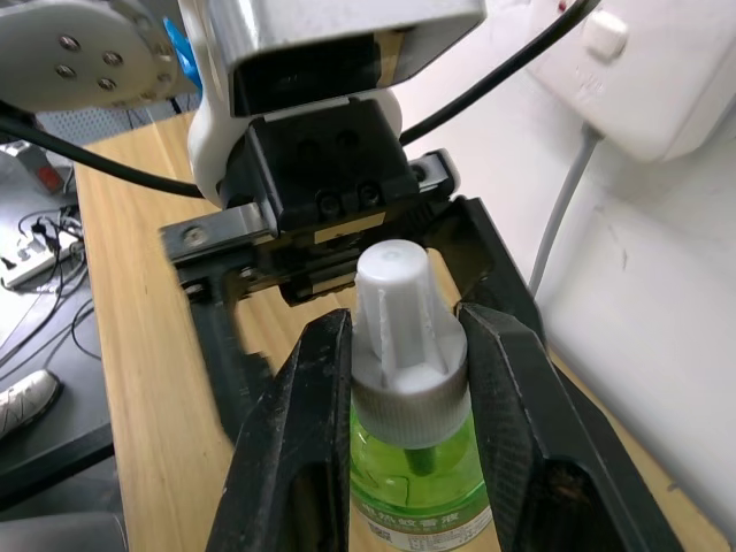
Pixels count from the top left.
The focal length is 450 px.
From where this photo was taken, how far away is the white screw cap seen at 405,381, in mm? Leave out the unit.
85

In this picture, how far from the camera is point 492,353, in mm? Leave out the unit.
76

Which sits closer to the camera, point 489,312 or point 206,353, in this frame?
point 489,312

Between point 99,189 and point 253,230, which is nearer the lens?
point 253,230

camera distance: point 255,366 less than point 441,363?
No.

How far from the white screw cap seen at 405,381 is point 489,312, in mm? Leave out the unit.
22

